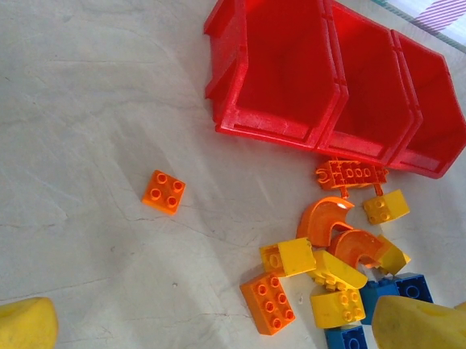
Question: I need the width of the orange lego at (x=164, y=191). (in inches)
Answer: About 1.2 in.

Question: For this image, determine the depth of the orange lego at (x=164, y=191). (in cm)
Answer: 28.2 cm or so.

